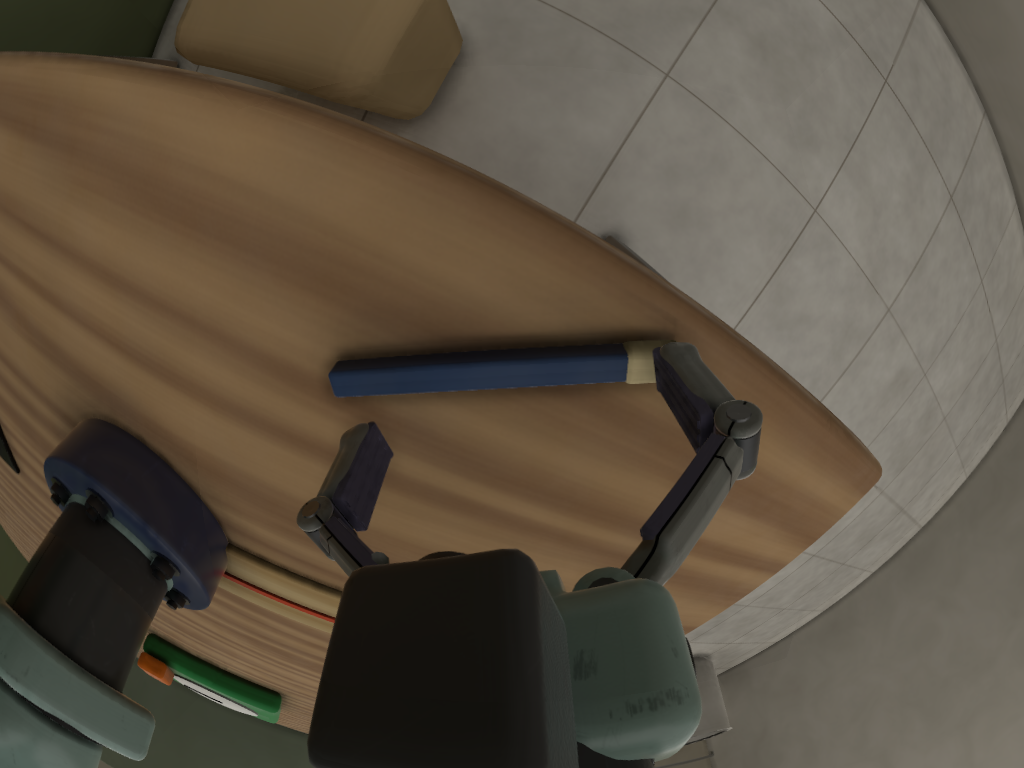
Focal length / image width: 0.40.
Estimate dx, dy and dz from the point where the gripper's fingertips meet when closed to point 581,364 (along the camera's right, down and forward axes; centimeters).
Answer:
(2.5, -1.3, 1.6)

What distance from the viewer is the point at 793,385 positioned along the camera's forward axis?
0.569 ft

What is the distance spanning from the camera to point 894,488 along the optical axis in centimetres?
137.2

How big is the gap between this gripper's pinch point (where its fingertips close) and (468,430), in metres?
0.053

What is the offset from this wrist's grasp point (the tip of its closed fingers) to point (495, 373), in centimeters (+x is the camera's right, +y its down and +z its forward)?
(-0.6, -1.0, 1.8)

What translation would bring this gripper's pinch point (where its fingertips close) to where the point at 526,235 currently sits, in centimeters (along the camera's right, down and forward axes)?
(0.5, -5.7, 0.3)

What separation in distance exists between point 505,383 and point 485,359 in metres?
0.012

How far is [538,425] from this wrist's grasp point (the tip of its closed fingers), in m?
0.049

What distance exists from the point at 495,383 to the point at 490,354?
11 mm

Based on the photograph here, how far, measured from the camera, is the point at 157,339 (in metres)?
0.148

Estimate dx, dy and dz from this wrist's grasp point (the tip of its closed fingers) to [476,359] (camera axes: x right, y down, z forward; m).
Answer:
(-0.013, -0.015, 0.018)

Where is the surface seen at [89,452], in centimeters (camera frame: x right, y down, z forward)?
(-26.4, 4.3, 15.1)

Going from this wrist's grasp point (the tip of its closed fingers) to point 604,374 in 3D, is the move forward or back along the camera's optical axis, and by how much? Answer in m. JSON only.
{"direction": "forward", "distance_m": 0.019}

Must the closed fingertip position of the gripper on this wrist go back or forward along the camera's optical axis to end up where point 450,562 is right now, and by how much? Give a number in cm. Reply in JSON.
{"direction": "back", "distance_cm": 9.0}

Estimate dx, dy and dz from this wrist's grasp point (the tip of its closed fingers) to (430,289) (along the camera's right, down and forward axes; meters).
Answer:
(-0.030, -0.041, 0.013)

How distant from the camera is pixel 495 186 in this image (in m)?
0.131

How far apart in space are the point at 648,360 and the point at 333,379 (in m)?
0.120

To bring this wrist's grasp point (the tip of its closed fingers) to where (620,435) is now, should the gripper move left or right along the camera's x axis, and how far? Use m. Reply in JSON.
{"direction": "right", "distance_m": 0.049}

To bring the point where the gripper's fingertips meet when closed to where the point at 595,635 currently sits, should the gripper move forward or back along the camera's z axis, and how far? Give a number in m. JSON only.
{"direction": "back", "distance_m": 0.083}

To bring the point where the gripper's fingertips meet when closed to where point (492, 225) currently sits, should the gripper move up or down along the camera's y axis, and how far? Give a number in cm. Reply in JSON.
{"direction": "up", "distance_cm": 6.0}
